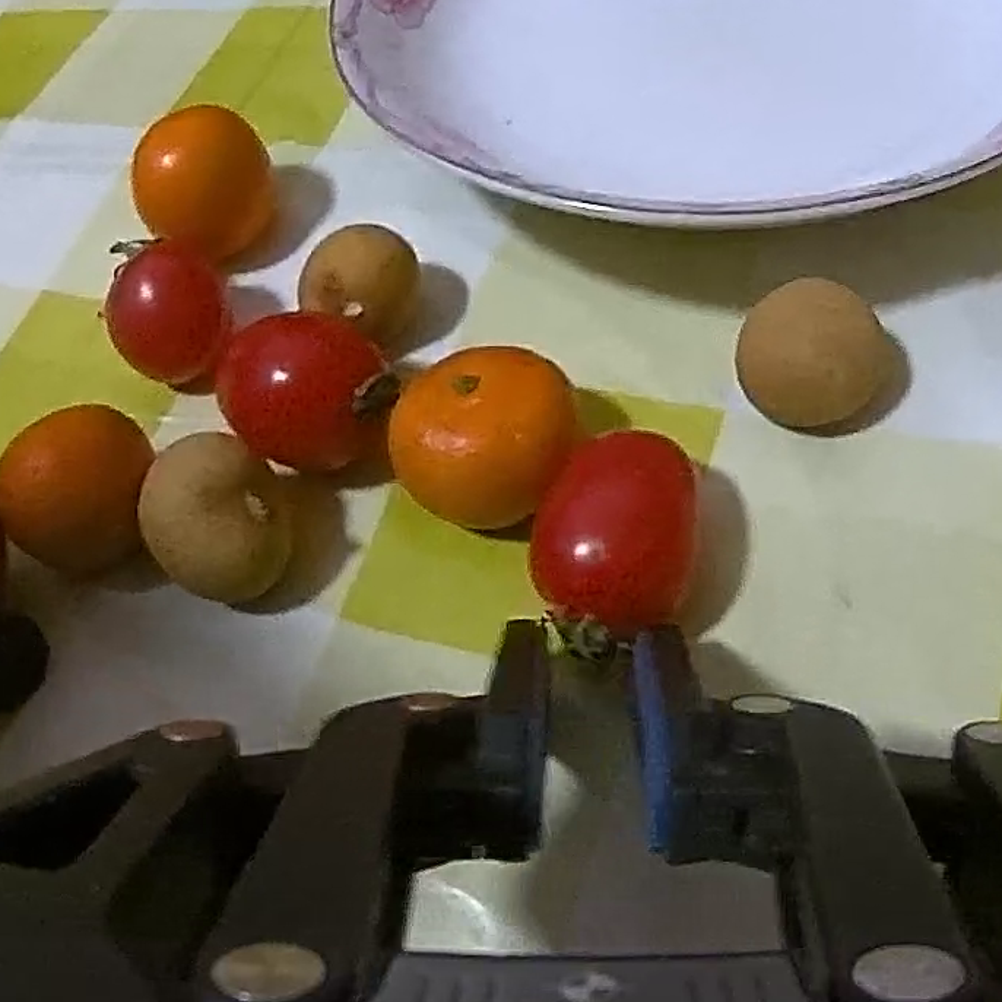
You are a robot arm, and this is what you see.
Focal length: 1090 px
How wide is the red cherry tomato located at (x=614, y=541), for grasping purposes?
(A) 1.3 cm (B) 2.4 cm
(B) 2.4 cm
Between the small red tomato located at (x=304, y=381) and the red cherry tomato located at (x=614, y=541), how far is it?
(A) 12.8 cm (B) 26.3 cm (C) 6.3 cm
(C) 6.3 cm
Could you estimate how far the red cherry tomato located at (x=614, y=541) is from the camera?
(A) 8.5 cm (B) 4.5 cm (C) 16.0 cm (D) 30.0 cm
(C) 16.0 cm
